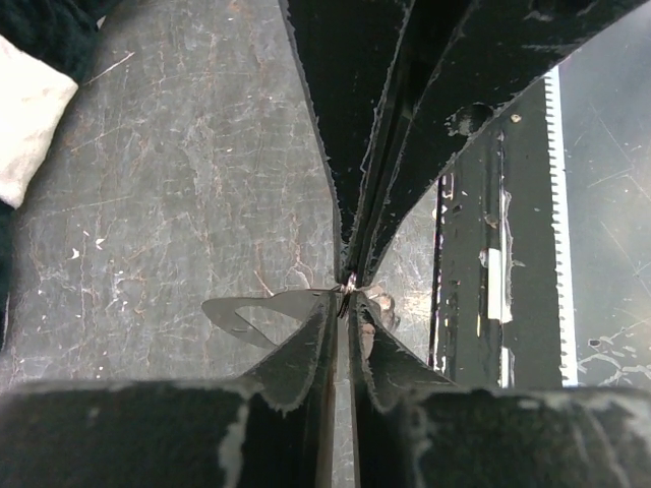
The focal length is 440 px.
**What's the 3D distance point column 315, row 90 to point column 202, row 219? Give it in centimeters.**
38.4 centimetres

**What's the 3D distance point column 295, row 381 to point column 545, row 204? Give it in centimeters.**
42.7 centimetres

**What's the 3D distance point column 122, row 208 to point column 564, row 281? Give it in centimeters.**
44.1 centimetres

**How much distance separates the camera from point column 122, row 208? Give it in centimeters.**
45.6 centimetres

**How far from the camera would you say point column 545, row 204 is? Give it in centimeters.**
43.4 centimetres

